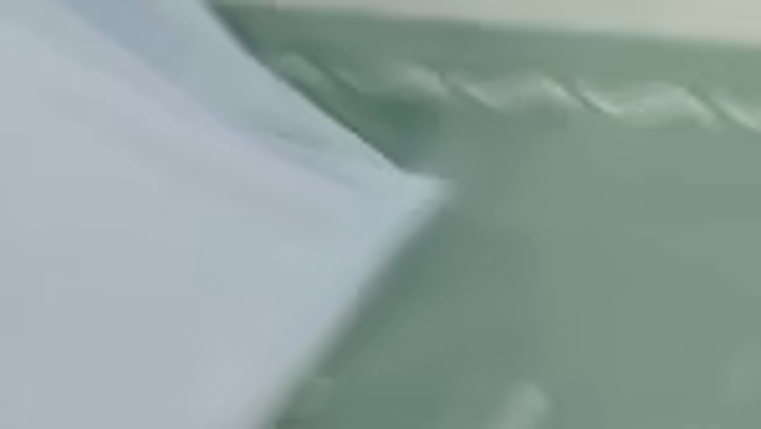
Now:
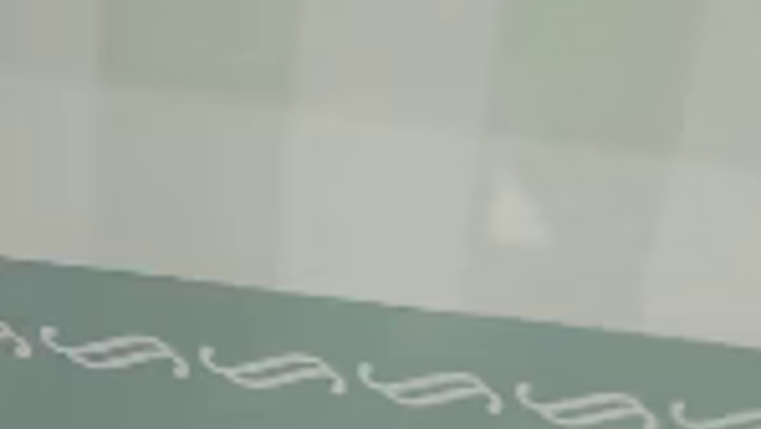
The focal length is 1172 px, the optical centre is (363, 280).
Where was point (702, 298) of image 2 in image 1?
out of view
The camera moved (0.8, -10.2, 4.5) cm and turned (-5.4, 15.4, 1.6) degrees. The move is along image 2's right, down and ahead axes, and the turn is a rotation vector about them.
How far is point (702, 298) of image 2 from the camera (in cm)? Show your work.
Same point in image 1: out of view, so can't triangulate
Estimated depth ≈ 25.8 cm
